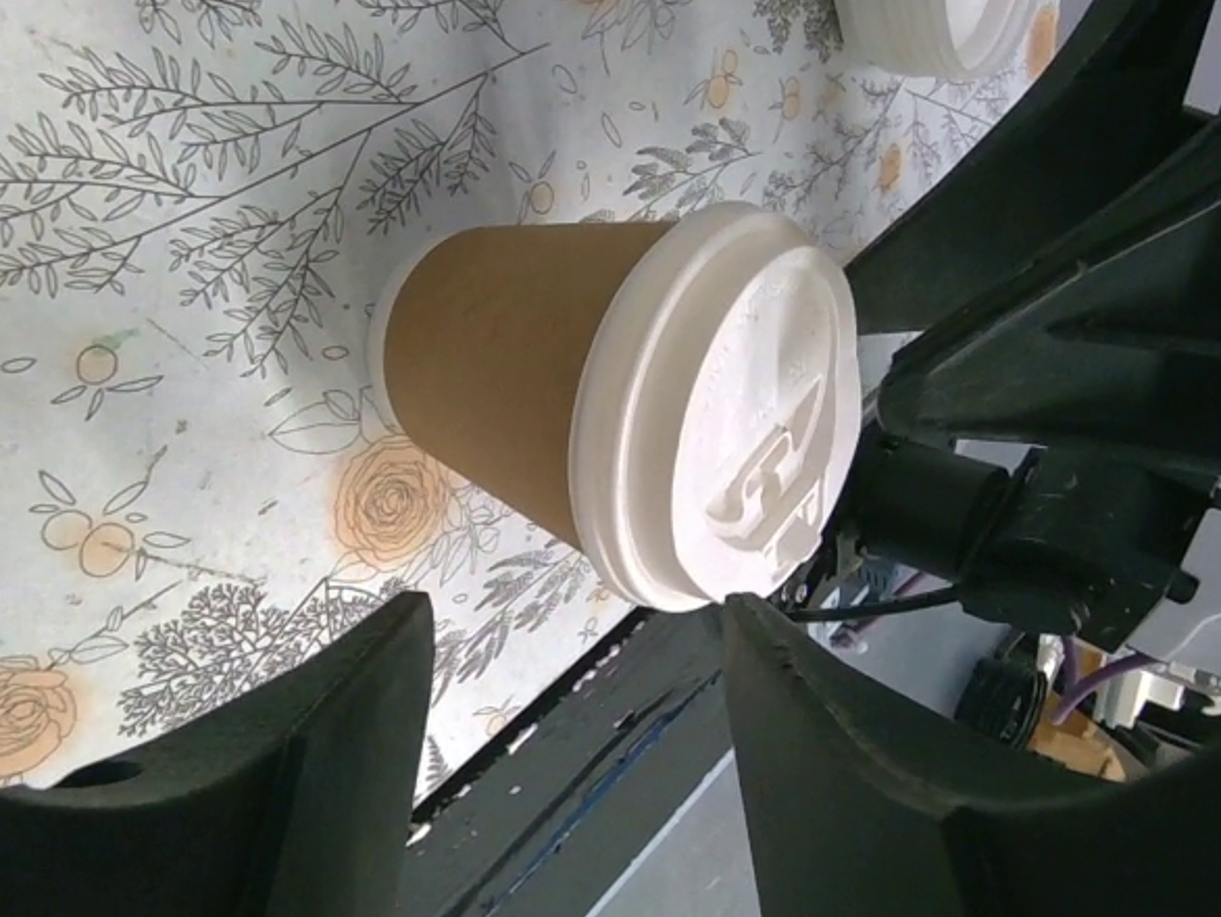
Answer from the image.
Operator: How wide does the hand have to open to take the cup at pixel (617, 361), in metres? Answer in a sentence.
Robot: The cup at pixel (617, 361) has a width of 0.114 metres.
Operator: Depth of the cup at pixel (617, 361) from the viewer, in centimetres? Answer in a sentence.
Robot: Relative to the camera, the cup at pixel (617, 361) sits at a depth of 16.3 centimetres.
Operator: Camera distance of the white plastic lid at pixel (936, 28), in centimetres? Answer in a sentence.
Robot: The white plastic lid at pixel (936, 28) sits 32.2 centimetres from the camera.
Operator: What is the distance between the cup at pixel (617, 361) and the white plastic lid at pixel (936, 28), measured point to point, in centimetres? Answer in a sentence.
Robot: The distance separating the cup at pixel (617, 361) and the white plastic lid at pixel (936, 28) is roughly 24.5 centimetres.
